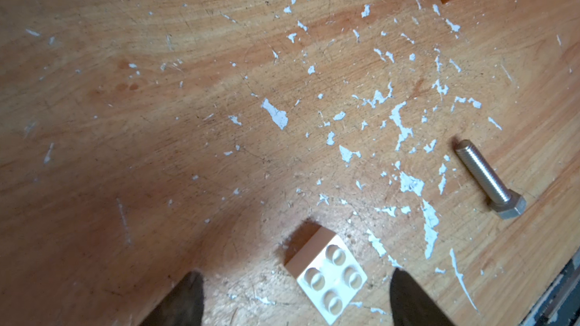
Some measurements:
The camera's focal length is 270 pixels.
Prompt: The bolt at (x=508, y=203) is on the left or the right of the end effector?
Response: Right

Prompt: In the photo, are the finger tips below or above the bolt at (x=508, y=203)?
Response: Below

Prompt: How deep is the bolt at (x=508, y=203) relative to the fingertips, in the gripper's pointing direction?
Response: 3.9 in

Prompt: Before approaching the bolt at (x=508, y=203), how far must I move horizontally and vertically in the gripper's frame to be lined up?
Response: 6.6 in right, 2.0 in down

